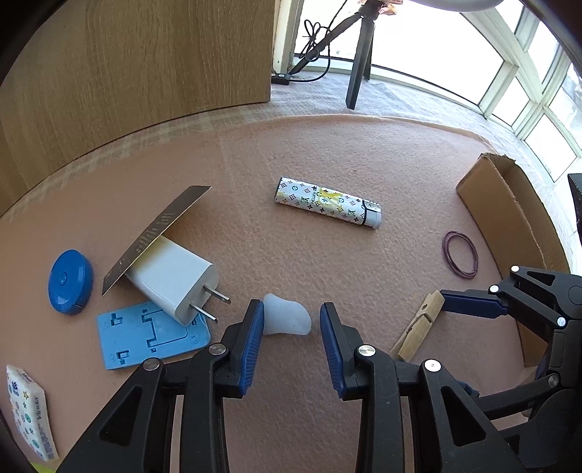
(1) Longest side of the patterned lighter — how long? Roughly is fine.
Solution: 0.08 meters
